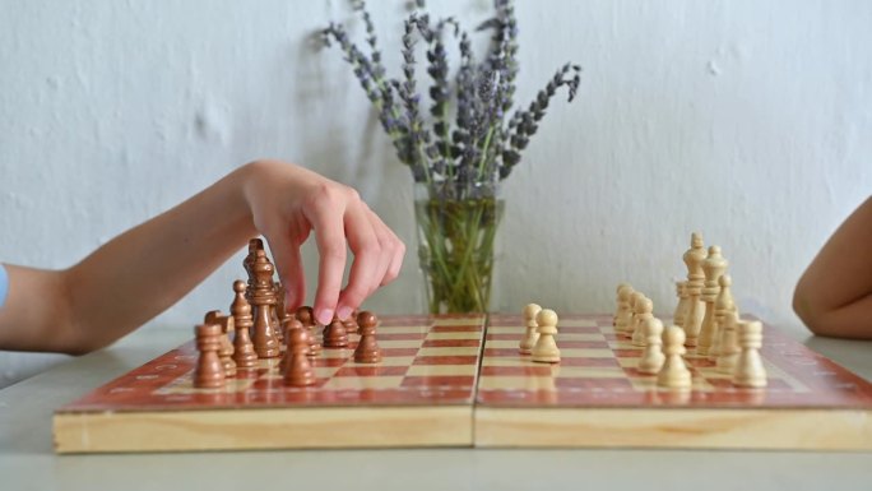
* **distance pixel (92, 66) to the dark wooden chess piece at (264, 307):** 0.353 metres
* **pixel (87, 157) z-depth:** 1.055 metres
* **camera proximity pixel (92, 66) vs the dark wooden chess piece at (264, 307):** the dark wooden chess piece at (264, 307)
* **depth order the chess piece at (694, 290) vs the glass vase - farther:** the glass vase
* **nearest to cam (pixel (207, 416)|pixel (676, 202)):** pixel (207, 416)
